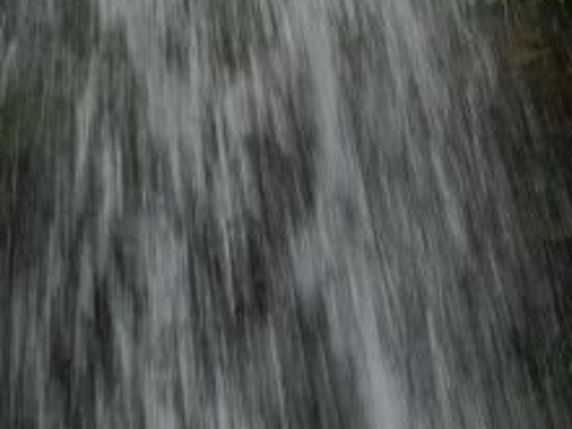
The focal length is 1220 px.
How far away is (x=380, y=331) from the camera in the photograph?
30.4 ft

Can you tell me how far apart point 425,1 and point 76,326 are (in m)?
3.54

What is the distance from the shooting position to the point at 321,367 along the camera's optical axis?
9.28 meters

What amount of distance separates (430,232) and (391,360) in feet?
3.28

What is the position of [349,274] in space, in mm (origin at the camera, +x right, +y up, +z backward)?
(461, -444, -9164)

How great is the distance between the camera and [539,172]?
9.20 metres

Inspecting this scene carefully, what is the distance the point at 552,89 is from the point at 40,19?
3.71 m

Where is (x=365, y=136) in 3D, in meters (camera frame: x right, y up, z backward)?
(0.57, 0.57, -9.04)

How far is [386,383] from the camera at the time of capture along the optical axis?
9.28m

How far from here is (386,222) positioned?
9.13m

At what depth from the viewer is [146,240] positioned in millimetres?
8980

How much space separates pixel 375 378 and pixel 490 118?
209 centimetres

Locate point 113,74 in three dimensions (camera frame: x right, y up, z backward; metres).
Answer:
(-1.26, 1.02, -8.82)

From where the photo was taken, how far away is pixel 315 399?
364 inches

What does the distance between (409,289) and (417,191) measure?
74 cm

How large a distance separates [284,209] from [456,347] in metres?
1.67

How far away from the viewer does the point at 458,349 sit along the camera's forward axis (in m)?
9.40

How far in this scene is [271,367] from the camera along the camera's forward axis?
934cm
